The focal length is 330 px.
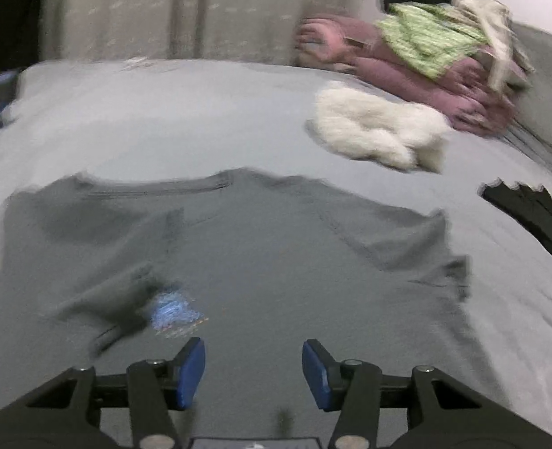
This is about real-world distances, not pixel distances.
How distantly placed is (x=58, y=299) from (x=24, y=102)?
29.86 inches

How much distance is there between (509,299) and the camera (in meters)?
0.321

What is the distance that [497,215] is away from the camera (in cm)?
52.3

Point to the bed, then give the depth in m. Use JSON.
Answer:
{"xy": [118, 107], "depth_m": 0.605}

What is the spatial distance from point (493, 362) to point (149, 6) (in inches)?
93.64

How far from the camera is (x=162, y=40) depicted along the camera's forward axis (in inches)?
74.16

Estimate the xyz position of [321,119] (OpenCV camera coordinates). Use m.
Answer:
(0.087, -0.199, 0.596)

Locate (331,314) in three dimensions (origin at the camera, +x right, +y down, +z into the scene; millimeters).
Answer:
(43, 69, 246)

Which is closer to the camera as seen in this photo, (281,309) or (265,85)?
(281,309)

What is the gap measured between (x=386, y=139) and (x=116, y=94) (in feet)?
2.021

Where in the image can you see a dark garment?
(549, 223)

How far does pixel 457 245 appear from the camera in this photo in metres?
0.390

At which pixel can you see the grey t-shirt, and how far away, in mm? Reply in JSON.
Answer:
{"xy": [251, 263], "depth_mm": 280}

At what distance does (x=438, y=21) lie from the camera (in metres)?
1.117

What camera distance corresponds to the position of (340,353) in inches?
8.59

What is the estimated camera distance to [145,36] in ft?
5.971

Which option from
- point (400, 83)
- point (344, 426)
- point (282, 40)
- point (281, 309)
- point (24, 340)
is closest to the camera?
point (344, 426)

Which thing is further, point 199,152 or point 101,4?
point 101,4

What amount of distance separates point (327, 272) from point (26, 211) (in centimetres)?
29.1

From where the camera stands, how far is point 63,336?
0.178m
